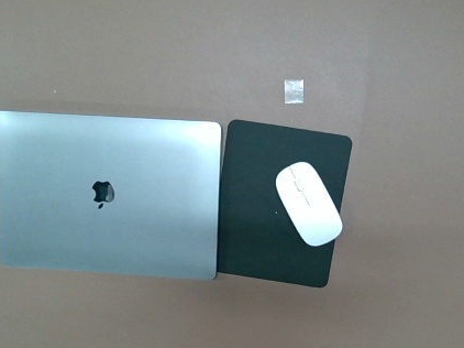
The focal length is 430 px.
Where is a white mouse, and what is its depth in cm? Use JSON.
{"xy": [306, 198], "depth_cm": 54.3}
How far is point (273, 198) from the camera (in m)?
0.57
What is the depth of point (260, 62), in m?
0.54
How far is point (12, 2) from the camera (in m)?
0.55
